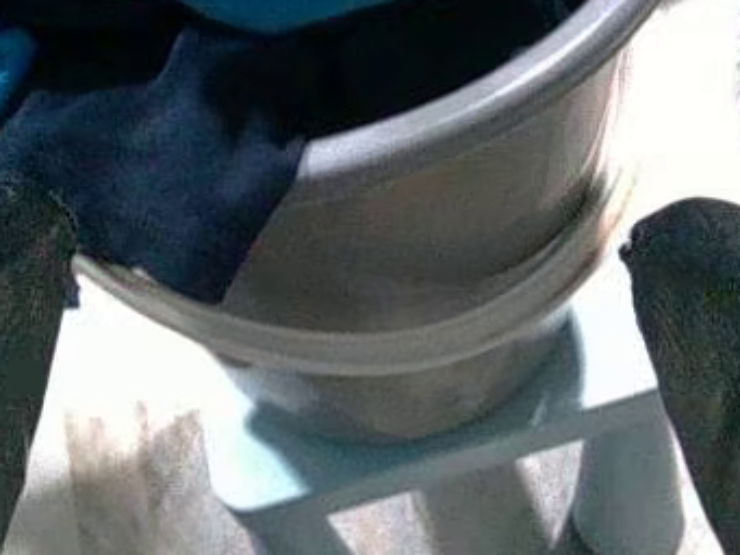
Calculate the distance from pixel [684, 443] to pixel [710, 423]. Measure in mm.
roughly 11 mm
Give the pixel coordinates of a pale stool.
[450, 460]
